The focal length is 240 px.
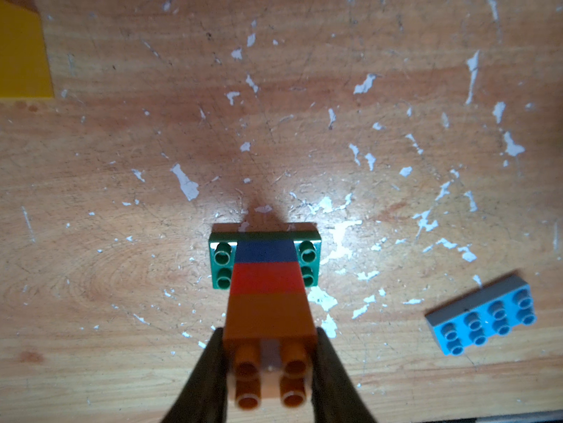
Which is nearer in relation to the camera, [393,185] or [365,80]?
[365,80]

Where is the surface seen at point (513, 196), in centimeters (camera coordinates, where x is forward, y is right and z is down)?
(14.7, 13.5, -0.8)

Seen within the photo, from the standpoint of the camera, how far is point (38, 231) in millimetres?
125

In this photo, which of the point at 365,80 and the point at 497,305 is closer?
the point at 365,80

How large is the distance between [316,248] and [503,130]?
0.373 ft

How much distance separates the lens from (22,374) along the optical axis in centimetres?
16.5

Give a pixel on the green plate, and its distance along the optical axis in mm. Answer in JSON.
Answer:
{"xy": [221, 256], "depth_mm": 136}

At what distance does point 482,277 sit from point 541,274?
4.2 centimetres

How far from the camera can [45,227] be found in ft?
0.409

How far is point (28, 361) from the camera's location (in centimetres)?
16.1

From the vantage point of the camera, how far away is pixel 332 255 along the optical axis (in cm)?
15.0

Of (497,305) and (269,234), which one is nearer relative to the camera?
(269,234)

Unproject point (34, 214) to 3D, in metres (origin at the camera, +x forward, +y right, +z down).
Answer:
(0.121, -0.137, 0.002)

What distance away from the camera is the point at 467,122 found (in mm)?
127

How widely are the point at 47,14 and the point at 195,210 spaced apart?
0.326 ft

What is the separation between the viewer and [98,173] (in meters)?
0.117

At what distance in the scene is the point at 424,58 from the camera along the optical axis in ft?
0.371

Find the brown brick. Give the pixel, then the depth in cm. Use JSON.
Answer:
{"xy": [268, 317], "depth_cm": 8.6}

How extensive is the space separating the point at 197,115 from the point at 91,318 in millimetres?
146
